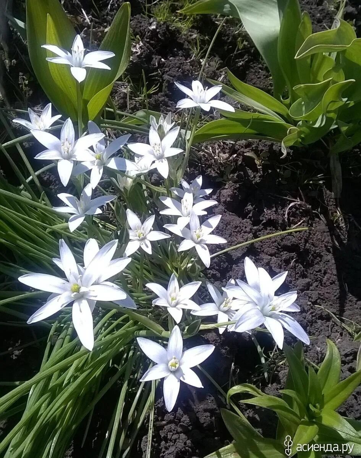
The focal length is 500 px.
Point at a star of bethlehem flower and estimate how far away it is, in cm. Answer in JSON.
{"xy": [80, 285], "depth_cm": 19.6}
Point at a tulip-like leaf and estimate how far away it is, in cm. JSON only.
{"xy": [116, 63], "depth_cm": 28.2}
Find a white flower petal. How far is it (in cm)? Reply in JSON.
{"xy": [83, 322], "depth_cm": 18.9}
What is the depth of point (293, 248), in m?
0.295
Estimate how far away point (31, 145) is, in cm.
31.6
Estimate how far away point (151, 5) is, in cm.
36.6
